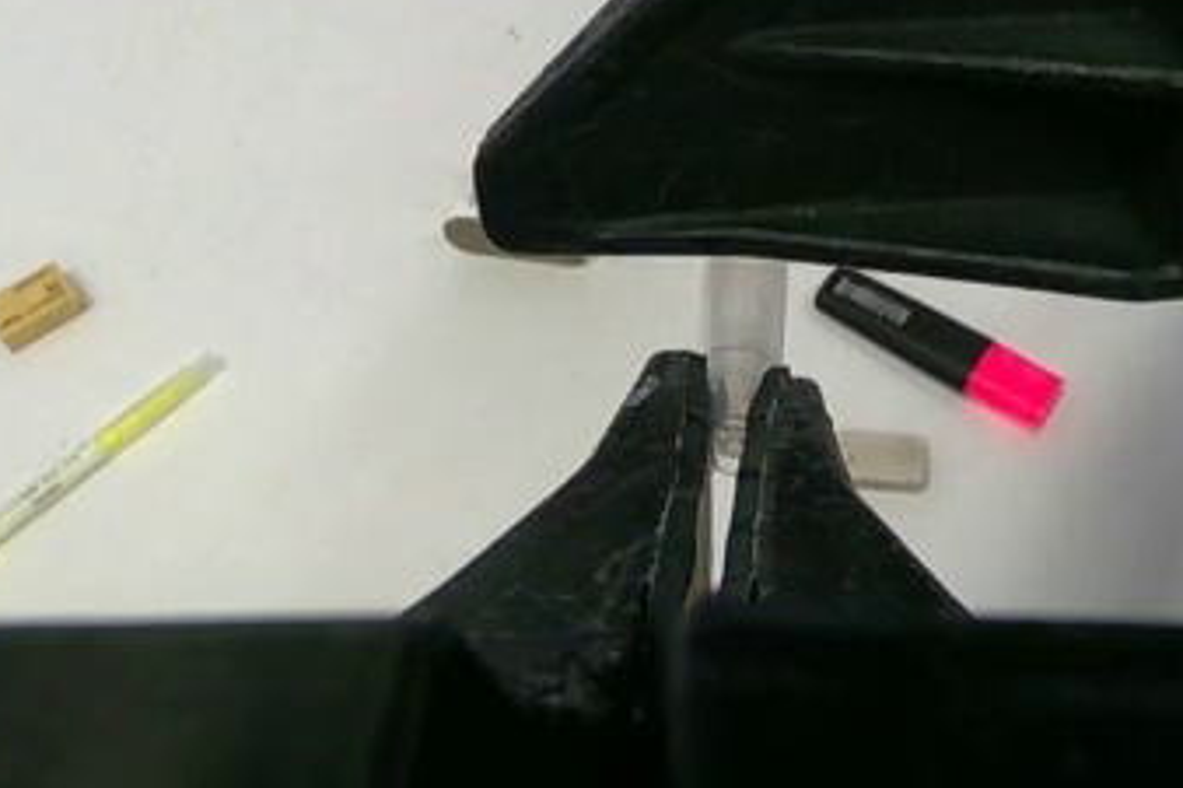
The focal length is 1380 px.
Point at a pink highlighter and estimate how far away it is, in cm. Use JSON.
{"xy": [999, 379], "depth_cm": 55.0}
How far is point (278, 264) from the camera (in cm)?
57.4
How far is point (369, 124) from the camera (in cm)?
62.1
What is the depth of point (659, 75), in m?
0.150
